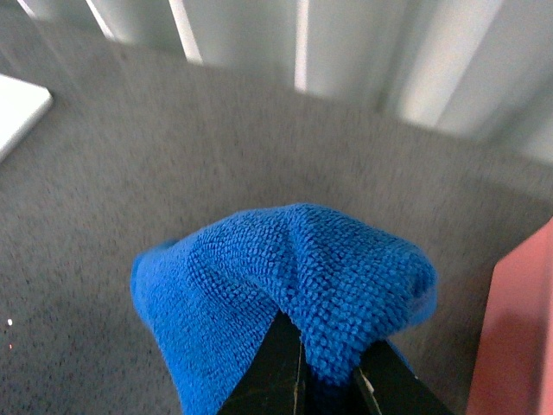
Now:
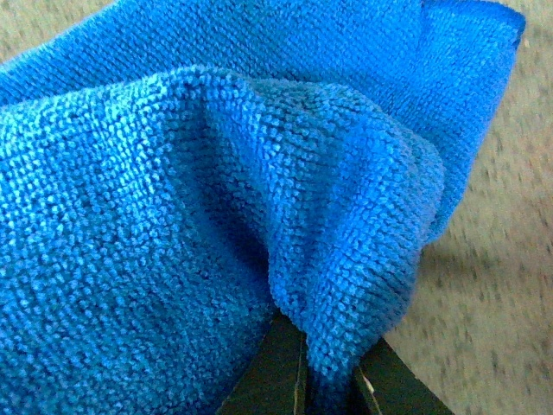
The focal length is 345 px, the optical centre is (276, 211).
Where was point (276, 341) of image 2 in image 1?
on the gripper
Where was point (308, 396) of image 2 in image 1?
on the gripper
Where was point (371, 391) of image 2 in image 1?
on the gripper
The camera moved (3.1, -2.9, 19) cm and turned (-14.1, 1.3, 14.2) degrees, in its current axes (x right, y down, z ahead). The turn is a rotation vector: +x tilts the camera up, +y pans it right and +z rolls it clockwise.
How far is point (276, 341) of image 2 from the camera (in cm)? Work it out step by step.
Same point in image 1: it moves with the camera, so can't triangulate
Depth by eye ~ 6.8 cm
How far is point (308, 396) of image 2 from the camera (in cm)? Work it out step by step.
Same point in image 1: it moves with the camera, so can't triangulate
Depth by eye ~ 7.0 cm
